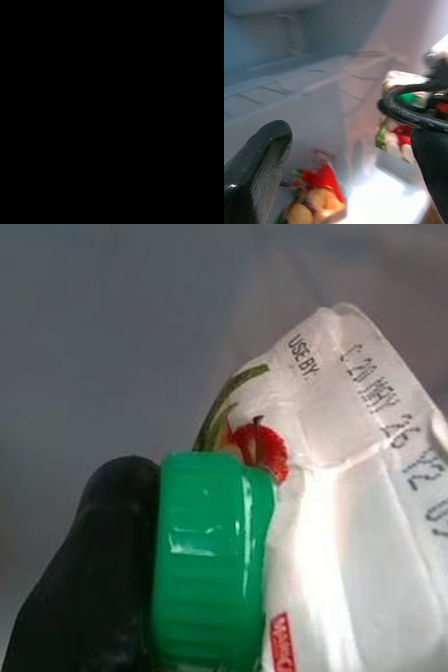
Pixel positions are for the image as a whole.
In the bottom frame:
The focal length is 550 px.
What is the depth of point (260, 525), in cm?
6.5
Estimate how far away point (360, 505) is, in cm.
6.3
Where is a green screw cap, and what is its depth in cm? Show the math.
Pixel: (211, 562)
Edge pixels: (153, 569), (264, 577)
Apparent size = sqrt((264 - 153)**2 + (577 - 569)**2) = 111 px
Actual size ~ 1.3 cm
Distance = focal length * actual size / apparent size = 550 * 1.3 / 111 = 6.4 cm
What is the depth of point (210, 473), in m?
0.069
